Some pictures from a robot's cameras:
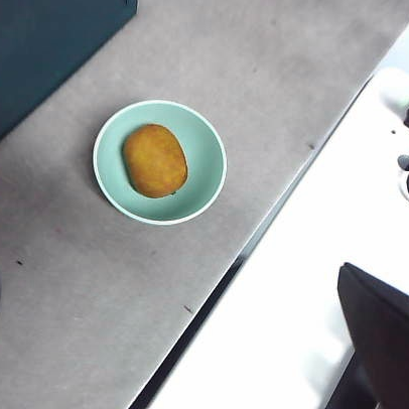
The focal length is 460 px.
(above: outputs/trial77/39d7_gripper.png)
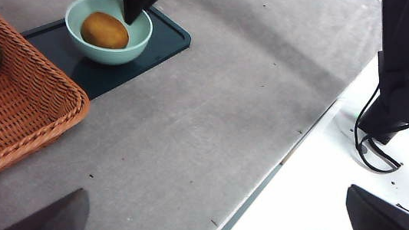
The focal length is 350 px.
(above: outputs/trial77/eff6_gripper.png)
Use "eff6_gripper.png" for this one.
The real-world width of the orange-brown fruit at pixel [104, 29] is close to 7.0 cm.
